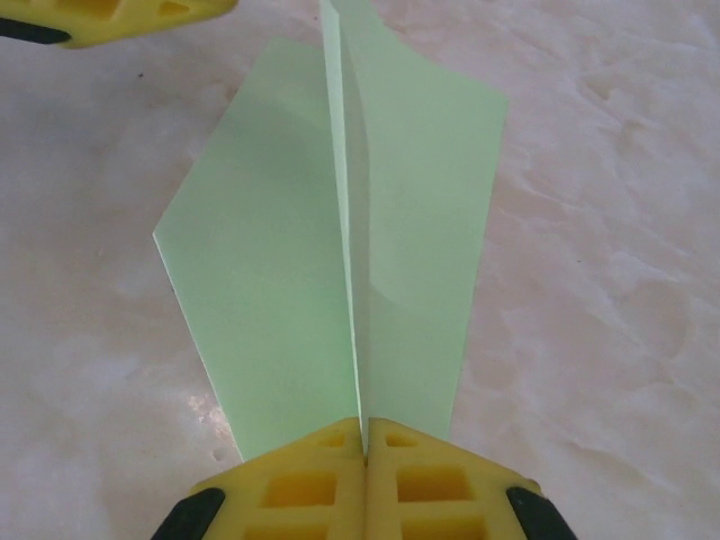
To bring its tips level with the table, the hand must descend 21 mm.
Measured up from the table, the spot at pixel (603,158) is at 0 mm.
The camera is 119 mm above the table.
